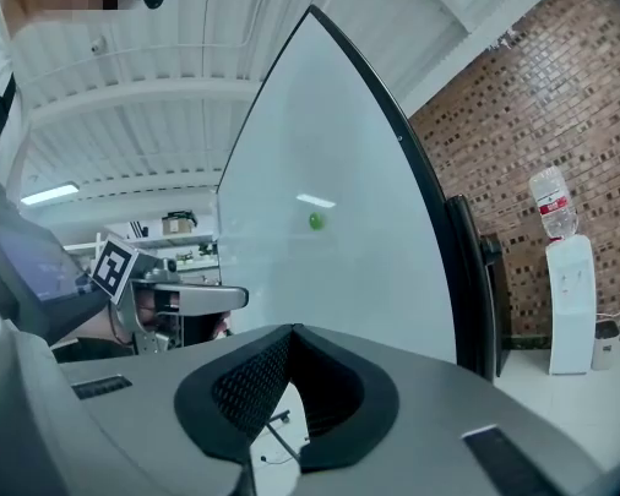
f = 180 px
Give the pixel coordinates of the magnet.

(317, 222)

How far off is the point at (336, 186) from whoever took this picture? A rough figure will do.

about 34 centimeters

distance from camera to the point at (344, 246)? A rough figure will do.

about 34 centimeters

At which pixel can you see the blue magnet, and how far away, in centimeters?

This image doesn't seem to have a blue magnet in it.

